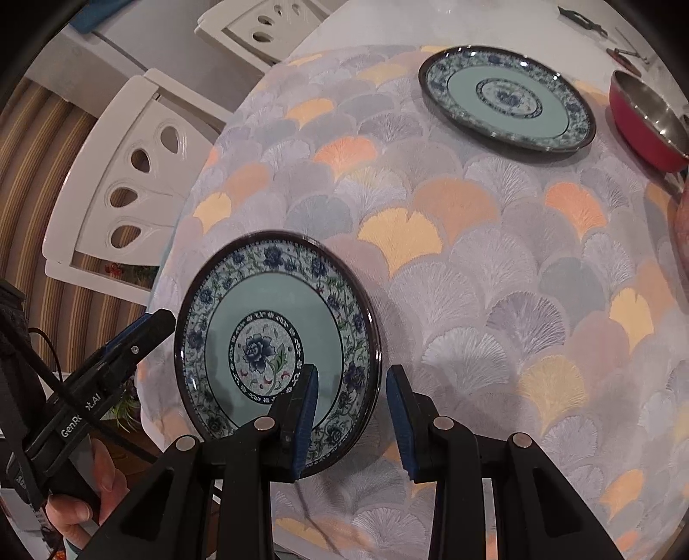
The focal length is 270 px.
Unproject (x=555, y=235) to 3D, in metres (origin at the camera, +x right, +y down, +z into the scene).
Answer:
(0.146, -0.048, 0.138)

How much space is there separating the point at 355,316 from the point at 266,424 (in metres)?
0.089

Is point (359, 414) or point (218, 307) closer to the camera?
point (359, 414)

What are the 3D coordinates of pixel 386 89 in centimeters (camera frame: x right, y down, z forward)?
(4.0, -21.7, 19.9)

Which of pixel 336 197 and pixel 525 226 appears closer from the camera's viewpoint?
pixel 525 226

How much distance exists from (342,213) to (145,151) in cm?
36.4

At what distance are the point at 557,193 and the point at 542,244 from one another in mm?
50

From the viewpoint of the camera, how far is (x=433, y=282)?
6.37 inches

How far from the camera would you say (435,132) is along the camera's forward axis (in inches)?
6.95

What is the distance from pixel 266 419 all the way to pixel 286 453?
0.047ft

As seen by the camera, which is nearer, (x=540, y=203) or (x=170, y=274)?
(x=540, y=203)

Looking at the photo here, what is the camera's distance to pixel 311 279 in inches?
6.59

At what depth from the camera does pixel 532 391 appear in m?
0.130

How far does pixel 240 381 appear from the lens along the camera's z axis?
0.180m

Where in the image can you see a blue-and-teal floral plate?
[275,349]

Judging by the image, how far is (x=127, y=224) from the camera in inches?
11.28

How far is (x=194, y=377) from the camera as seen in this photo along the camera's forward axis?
187 millimetres

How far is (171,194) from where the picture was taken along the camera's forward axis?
1.080ft
